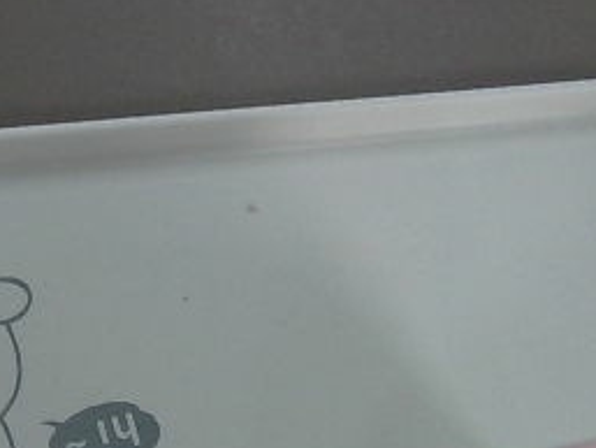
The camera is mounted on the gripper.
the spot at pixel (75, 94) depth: 28.9 cm
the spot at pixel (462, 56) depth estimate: 32.0 cm
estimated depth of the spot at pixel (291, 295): 29.2 cm
